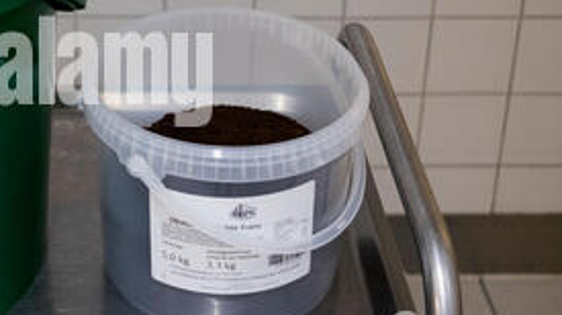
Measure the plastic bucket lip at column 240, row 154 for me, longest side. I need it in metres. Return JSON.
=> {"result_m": 0.21}
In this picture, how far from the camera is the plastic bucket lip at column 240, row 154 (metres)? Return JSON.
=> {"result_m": 1.31}
